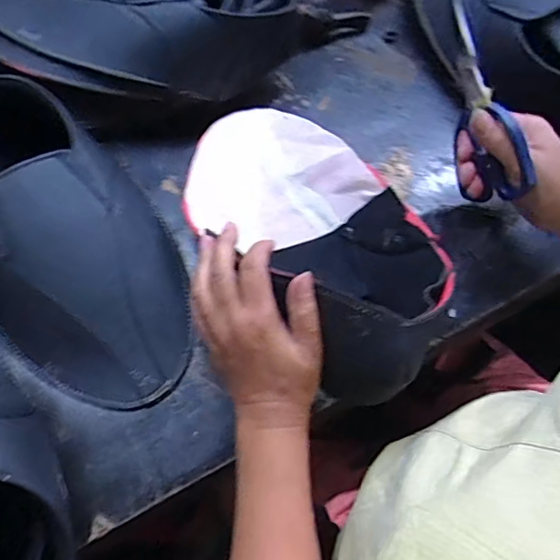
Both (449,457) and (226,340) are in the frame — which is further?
(226,340)

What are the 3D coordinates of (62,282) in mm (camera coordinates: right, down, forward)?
(-178, 2, 428)

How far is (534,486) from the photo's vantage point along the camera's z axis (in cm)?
25.5

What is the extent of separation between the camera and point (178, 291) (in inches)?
18.42

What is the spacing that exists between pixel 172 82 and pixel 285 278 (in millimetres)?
225

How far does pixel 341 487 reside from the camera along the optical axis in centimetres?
51.1

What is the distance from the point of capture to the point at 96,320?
0.43 metres

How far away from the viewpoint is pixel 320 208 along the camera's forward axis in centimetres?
50.4

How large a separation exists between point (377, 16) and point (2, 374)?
549 millimetres

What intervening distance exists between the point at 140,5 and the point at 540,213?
38.7 cm

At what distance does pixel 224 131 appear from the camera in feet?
1.72

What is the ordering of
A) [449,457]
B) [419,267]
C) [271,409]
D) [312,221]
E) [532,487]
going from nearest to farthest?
[532,487]
[449,457]
[271,409]
[419,267]
[312,221]

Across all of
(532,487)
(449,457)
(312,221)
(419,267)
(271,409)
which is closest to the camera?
(532,487)

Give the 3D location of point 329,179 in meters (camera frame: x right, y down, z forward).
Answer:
(0.046, -0.094, 0.505)

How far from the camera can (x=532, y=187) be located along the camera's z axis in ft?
1.42

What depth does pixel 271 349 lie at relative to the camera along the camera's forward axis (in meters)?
0.38

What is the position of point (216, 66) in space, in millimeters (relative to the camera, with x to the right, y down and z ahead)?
(-61, -201, 508)

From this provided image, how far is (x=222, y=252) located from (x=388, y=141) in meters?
0.25

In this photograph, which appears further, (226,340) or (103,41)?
(103,41)

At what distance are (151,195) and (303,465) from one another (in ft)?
0.96

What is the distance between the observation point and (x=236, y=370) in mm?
397

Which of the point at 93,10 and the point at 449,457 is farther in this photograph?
the point at 93,10

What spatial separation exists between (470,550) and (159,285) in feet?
1.04
